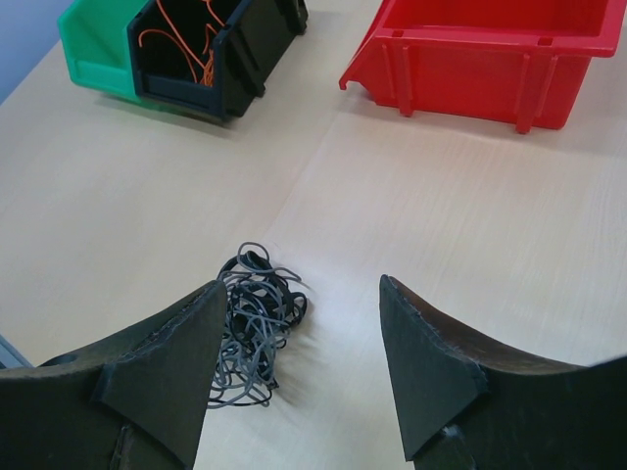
- lens-to-spot at <277, 44> distance: 392 millimetres
- depth separation the spot at <468, 67> to the spot at <144, 15>: 112 millimetres
- camera-nearest of the spot at <247, 50> and the red bin at <490, 69>: The red bin at <490, 69>
